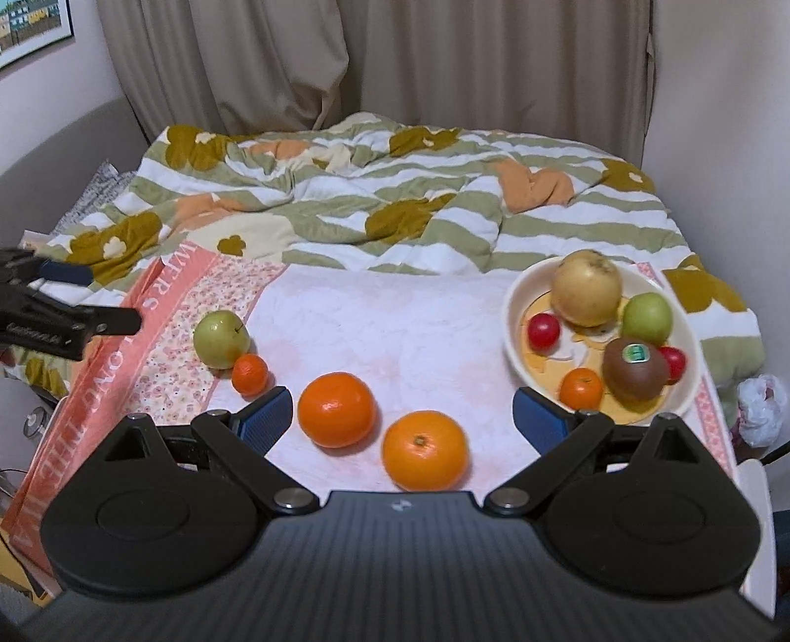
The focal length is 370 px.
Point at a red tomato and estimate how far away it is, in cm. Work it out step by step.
Position in the image: (544, 326)
Opposite edges: (543, 312), (543, 350)
Size in pixels = 350 - 312 = 38 px
Actual size ≈ 3.3 cm
Depth = focal length · actual size / size in pixels = 370 · 3.3 / 38 = 32.1 cm
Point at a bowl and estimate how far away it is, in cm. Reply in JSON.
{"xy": [533, 282], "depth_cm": 34.2}
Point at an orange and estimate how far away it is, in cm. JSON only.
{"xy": [423, 449], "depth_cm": 21.7}
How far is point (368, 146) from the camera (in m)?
1.04
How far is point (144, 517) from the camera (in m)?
0.04
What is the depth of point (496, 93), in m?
1.17
